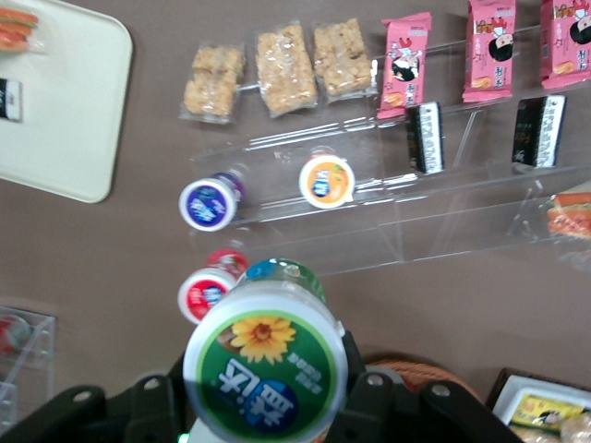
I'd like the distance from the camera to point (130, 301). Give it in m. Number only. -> 0.589
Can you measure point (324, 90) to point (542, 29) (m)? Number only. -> 0.277
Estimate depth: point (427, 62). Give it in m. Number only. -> 0.487
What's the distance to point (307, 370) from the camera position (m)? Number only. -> 0.116
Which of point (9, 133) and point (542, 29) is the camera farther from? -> point (9, 133)
